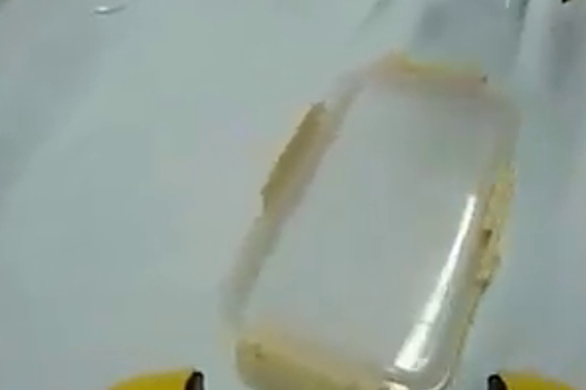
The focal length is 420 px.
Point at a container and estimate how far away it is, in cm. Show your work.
Position in the image: (369, 258)
Edge pixels: (264, 198), (490, 278)
Span in the image = √((490 − 264)² + (278 − 198)²) = 240 px
Actual span ≈ 12.0 cm
Depth = focal length × actual span ÷ span in the image = 420 × 12.0 ÷ 240 = 21.0 cm
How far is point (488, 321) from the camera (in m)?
0.17
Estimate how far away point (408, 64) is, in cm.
26.5
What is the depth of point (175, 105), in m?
0.28
